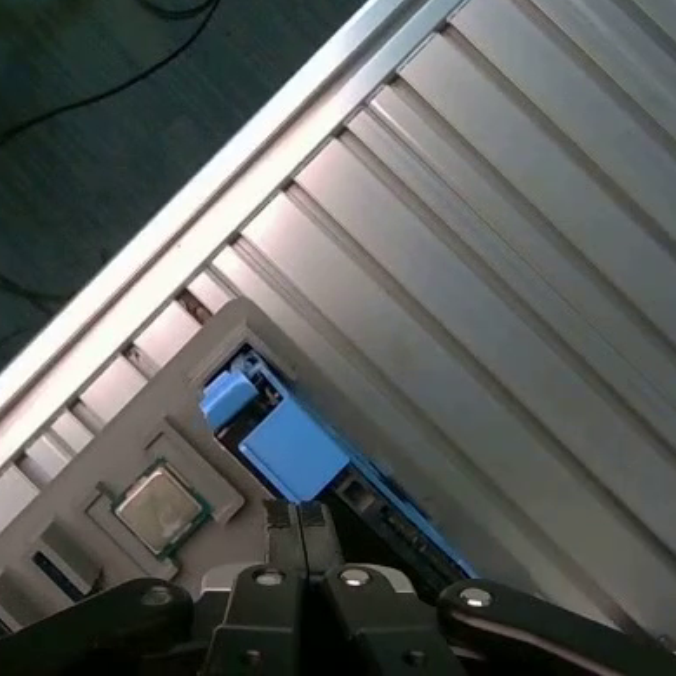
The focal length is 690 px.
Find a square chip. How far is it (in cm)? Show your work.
Position in the image: (160, 511)
Edge pixels: (134, 483), (187, 536)
Span in the image = √((187 - 134)² + (536 - 483)²) = 75 px
True span ≈ 3.7 cm
Distance = focal length × true span / span in the image = 690 × 3.7 / 75 = 34.0 cm
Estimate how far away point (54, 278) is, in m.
1.184
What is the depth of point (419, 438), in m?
0.357
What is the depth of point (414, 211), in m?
0.364
